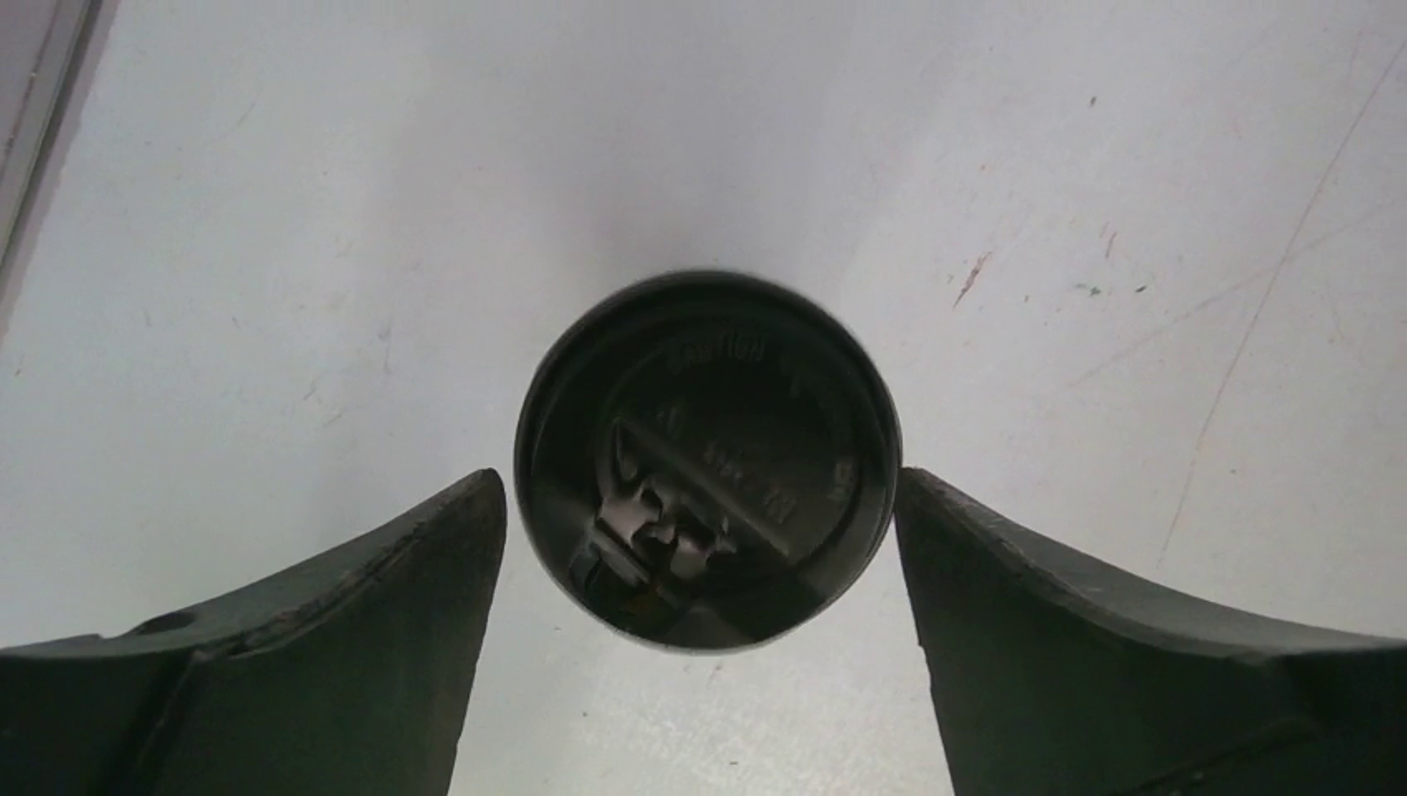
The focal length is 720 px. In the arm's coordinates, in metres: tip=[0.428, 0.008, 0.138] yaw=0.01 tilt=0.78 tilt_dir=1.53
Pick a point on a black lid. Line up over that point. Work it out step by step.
Black lid: pixel (705, 465)
Spot straight below the gripper: (698, 478)
Gap right in the image ≈ 0.002 m
Gap up in the image ≈ 0.003 m
Image right, in the arm's axes = (cos(yaw), sin(yaw)) = (cos(0.01), sin(0.01)) = (1.000, 0.010)
Image up, in the arm's axes = (-sin(yaw), cos(yaw)) = (-0.010, 1.000)
Move = gap right × image right + gap up × image up = 0.002 × (1.000, 0.010) + 0.003 × (-0.010, 1.000) = (0.002, 0.003) m
Goal = tip + move = (0.428, 0.008) + (0.002, 0.003) = (0.430, 0.011) m
Length of the move = √(0.002² + 0.003²) = 0.004 m
Already lined up (within 0.02 m)? 0.004 < 0.02, so yes
